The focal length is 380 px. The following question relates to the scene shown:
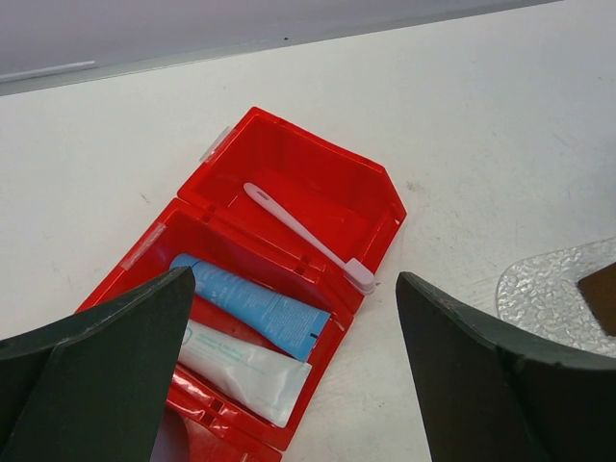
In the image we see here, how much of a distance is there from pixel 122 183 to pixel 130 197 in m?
0.02

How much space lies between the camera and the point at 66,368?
73mm

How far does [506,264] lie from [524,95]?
0.853 feet

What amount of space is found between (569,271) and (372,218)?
217mm

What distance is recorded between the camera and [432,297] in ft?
0.36

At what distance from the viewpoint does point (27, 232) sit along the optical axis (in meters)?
0.38

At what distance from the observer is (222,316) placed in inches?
13.35

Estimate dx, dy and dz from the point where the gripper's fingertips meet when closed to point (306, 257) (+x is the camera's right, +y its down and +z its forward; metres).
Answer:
(0.005, 0.000, 0.143)

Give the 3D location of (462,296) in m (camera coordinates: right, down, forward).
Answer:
(0.155, 0.061, 0.374)

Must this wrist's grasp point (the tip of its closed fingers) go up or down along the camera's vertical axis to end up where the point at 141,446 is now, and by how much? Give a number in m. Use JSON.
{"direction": "down", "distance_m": 0.043}

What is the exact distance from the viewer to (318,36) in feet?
1.77

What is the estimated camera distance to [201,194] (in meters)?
0.33

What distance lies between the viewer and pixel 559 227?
417 millimetres

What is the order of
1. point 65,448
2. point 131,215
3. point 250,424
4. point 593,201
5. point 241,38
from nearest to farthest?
point 65,448 < point 250,424 < point 131,215 < point 593,201 < point 241,38

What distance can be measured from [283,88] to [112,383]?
0.45 meters

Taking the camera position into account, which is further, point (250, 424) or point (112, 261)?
point (112, 261)

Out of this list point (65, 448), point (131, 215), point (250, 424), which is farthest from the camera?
point (131, 215)

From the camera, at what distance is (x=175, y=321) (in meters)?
0.13

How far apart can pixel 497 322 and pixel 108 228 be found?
383mm

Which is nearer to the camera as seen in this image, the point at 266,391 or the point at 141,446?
the point at 141,446

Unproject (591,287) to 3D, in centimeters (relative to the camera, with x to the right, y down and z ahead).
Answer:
(28.1, 5.1, 36.7)

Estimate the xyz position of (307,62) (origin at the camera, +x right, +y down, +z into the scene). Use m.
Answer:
(0.002, -0.233, 0.507)

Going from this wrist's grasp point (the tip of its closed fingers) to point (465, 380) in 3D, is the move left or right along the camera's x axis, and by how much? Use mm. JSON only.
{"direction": "right", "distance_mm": 41}

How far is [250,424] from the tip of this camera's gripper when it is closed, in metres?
0.15

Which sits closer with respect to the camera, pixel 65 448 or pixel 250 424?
pixel 65 448

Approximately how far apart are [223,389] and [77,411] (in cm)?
22.4

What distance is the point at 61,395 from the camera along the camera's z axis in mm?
72
